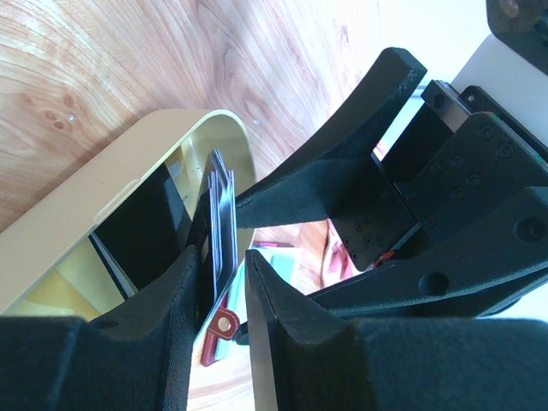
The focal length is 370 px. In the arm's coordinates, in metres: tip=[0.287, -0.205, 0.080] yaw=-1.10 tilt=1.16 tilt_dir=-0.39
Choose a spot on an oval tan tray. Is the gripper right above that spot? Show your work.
Oval tan tray: pixel (175, 135)
Where the gripper would land: (118, 232)
Error right in the image ≈ 0.009 m
Error up in the image ≈ 0.046 m
Image right, in the arm's axes = (cos(yaw), sin(yaw)) = (cos(-1.10), sin(-1.10)) = (0.454, -0.891)
Image up, in the arm's axes = (-sin(yaw), cos(yaw)) = (0.891, 0.454)
Move = error right · image right + error up · image up = 0.009 · (0.454, -0.891) + 0.046 · (0.891, 0.454) = (0.045, 0.013) m
Goal = tip + move = (0.287, -0.205) + (0.045, 0.013) = (0.332, -0.192) m
Distance to move = √(0.045² + 0.013²) = 0.047 m
Lined up (within 0.02 m)? 0.047 ≥ 0.02, so no
